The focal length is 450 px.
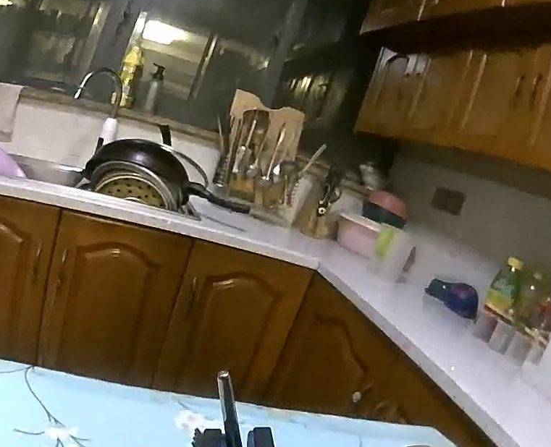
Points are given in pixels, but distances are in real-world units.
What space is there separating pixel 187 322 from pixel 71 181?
625 millimetres

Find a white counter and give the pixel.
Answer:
[448, 333]

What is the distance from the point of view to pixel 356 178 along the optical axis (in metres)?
2.032

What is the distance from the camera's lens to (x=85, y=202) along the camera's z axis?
103.1 centimetres

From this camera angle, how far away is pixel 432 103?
5.151ft

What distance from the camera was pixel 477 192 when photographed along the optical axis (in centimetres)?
162.4

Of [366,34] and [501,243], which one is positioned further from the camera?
[366,34]

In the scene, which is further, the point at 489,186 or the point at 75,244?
the point at 489,186

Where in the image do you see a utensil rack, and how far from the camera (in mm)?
(263,152), 1636 mm

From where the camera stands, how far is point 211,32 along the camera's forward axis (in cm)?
169.7

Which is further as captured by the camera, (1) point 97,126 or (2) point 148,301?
(1) point 97,126

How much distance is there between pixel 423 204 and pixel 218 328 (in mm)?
1092

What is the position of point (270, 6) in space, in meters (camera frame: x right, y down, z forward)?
(-0.001, -0.923, 1.757)

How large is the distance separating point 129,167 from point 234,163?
46.7 cm

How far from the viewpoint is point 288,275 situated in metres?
1.226

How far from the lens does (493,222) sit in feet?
4.946

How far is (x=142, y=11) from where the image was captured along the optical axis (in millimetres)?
1585

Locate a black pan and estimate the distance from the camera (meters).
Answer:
(151, 167), 1.253 meters

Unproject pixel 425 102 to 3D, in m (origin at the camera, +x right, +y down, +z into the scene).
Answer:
(0.561, -0.477, 1.613)

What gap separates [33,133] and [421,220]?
1550 mm

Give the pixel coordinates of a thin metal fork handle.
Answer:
[227, 413]
